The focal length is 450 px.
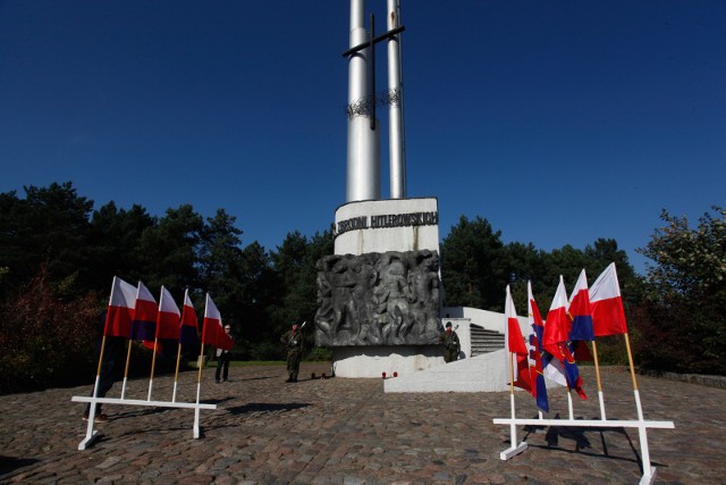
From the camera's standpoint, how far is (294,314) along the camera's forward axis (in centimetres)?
3981

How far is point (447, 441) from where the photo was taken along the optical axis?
613 centimetres

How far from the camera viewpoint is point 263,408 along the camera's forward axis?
9156 millimetres

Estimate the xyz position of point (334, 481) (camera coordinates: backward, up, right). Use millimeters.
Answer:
(-4508, -2393, -291)

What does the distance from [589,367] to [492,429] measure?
16602 mm

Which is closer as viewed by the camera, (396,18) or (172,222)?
(396,18)

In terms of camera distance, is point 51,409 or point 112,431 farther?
point 51,409

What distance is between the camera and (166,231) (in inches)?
1679

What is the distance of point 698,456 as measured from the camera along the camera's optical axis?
528 centimetres

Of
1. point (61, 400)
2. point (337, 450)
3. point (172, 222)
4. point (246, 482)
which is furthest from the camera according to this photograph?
point (172, 222)

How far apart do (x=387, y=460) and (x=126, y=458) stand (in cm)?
307

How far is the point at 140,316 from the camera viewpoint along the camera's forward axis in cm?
730

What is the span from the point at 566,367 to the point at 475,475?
6.33 ft

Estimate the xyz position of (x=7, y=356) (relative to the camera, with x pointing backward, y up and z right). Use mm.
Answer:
(-12164, -3074, -9638)

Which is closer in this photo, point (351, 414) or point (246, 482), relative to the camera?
point (246, 482)

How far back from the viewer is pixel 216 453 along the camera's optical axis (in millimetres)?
5508

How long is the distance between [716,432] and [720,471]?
247cm

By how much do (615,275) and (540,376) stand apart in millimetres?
1615

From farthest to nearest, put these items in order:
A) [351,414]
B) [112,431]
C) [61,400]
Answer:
[61,400] > [351,414] > [112,431]

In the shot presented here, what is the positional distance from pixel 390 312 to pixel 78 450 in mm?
11585

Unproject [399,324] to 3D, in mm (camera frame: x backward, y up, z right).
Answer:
(-16078, -2926, 1321)

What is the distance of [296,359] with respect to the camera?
49.2 ft

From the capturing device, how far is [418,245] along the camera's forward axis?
1783 centimetres
